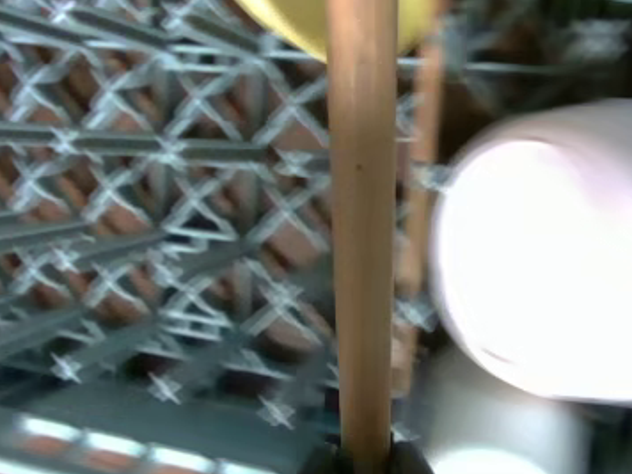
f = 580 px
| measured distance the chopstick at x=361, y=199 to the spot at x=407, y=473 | 3.8 cm |
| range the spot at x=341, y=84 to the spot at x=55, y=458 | 29.6 cm |
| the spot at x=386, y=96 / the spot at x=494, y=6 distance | 22.9 cm |
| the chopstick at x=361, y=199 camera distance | 7.4 cm |
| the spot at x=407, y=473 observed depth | 7.7 cm |
